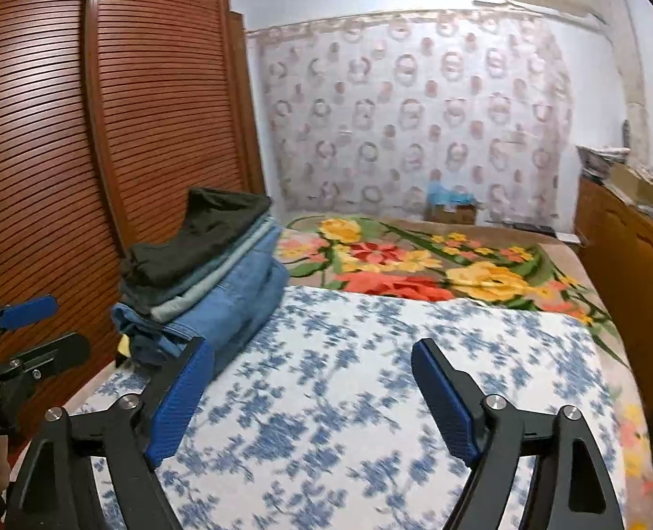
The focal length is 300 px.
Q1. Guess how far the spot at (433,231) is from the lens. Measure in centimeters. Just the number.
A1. 136.0

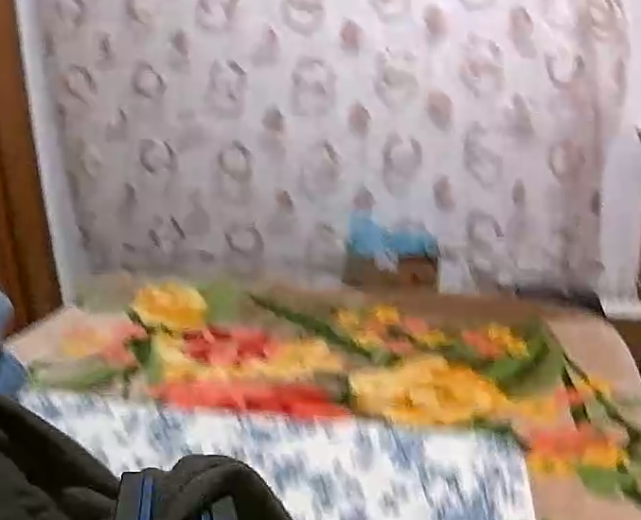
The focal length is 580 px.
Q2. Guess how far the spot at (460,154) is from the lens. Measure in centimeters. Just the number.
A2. 216.1

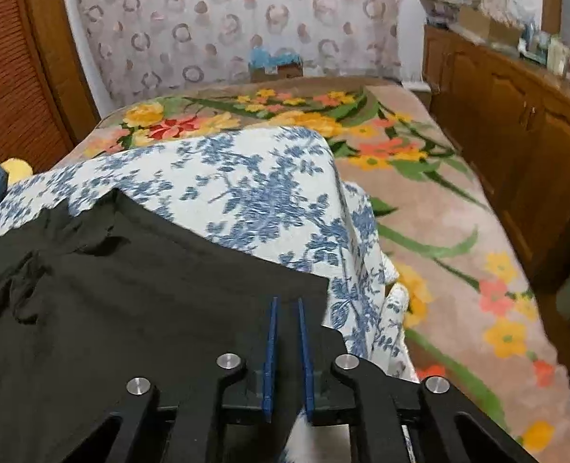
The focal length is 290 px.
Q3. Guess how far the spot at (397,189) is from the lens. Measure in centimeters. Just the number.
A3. 64.2

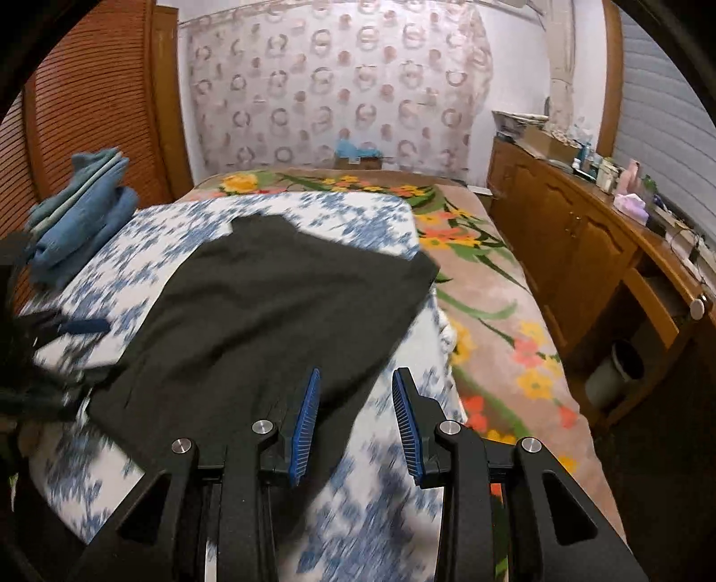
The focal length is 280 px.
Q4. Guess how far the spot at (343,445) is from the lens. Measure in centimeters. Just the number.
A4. 14.9

